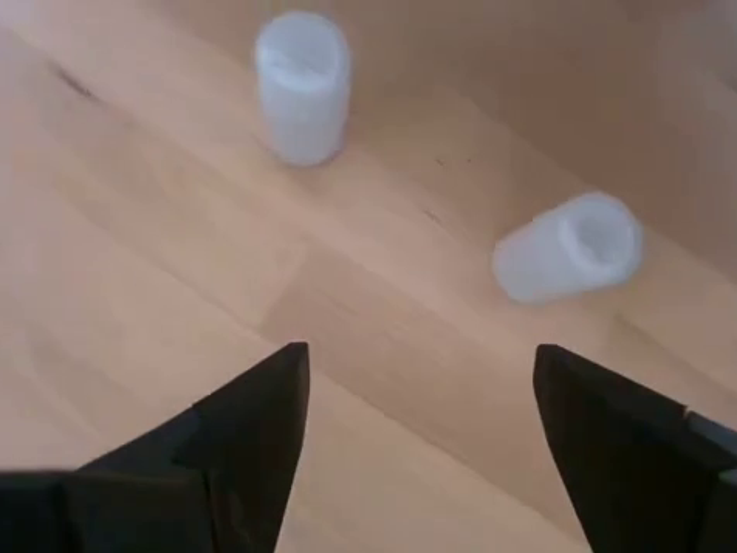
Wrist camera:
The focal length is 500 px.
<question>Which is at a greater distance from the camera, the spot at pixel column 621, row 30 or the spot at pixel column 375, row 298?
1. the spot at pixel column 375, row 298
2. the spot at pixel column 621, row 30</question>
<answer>2</answer>
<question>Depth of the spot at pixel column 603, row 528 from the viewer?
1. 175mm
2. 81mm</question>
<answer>2</answer>
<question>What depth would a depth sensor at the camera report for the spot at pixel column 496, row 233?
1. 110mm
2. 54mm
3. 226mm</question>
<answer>3</answer>
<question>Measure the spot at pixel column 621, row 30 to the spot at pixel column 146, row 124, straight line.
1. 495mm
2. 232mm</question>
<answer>2</answer>
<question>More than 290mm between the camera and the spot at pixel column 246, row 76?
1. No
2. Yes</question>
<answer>1</answer>
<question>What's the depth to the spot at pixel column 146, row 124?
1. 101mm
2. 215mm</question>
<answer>2</answer>
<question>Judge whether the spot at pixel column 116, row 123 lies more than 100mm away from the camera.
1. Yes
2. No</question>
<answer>1</answer>
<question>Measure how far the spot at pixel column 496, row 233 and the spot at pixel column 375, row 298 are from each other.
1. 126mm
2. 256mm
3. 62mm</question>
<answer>3</answer>
